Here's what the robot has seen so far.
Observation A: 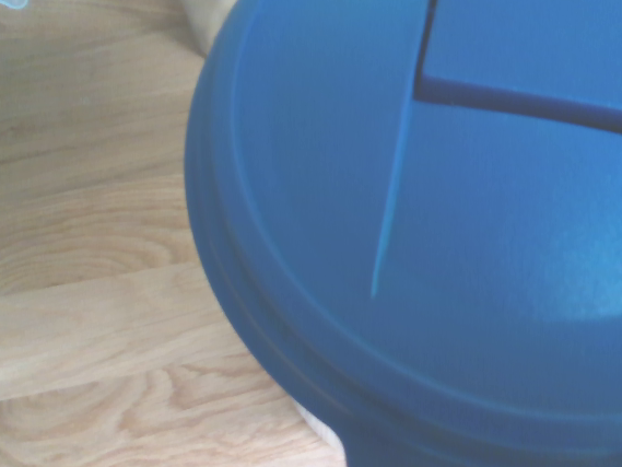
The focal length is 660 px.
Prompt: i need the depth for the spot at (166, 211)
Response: The camera is 345 millimetres from the spot at (166, 211).

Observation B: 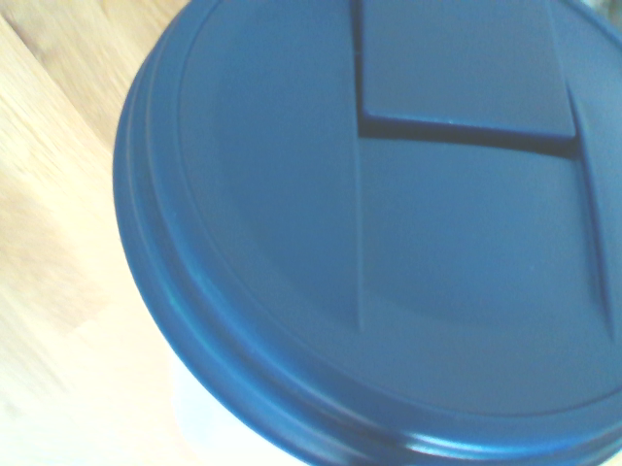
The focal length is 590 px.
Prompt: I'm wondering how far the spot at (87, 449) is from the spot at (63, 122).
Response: Just about 225 millimetres.

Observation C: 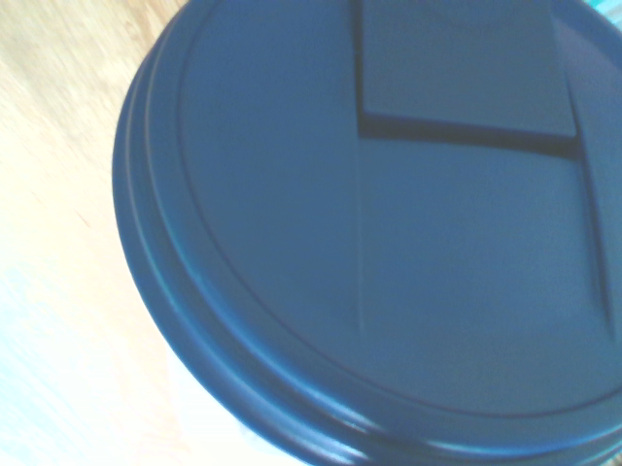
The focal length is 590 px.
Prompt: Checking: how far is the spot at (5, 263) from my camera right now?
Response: The depth is 350 millimetres.

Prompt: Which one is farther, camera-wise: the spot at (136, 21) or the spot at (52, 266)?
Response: The spot at (52, 266), by depth.

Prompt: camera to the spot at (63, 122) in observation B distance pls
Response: It's roughly 367 millimetres from the lens.

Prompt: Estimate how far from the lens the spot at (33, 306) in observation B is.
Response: Depth: 385 millimetres.

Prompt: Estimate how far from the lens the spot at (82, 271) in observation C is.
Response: 375 millimetres from the camera.

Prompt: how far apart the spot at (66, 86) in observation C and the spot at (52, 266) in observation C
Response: Looks like 118 millimetres.

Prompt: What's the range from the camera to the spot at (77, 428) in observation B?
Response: 410 millimetres from the camera.

